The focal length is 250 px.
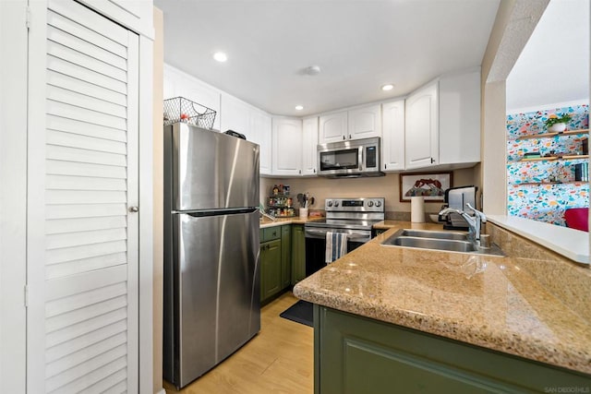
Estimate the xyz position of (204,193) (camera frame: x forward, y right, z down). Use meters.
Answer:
(1.56, -0.57, -0.02)

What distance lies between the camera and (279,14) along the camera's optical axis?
4.81 feet

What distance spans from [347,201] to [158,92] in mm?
2400

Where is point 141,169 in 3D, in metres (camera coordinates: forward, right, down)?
(1.18, -0.73, -0.13)

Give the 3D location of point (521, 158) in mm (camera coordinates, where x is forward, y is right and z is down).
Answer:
(3611, 3287, -565)

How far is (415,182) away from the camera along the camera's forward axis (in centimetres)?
289

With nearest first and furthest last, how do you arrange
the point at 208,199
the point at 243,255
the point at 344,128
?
the point at 208,199, the point at 243,255, the point at 344,128

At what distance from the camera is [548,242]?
2.33 ft

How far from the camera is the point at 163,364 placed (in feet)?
5.07

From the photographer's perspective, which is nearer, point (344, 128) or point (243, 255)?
point (243, 255)

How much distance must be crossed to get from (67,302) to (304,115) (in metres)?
2.91

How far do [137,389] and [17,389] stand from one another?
1.52 ft

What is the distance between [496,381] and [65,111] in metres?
1.53

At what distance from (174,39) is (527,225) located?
2293 mm

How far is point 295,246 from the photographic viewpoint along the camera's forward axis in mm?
2885

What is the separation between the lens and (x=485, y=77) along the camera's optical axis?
6.04 ft

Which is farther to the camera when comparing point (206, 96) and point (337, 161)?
point (337, 161)

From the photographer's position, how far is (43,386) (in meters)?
0.90

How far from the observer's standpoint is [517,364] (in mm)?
484

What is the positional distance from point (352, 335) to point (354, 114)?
268 centimetres

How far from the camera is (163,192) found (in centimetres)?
146

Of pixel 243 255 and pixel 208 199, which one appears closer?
pixel 208 199

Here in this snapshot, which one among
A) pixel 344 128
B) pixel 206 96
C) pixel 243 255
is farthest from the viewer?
pixel 344 128
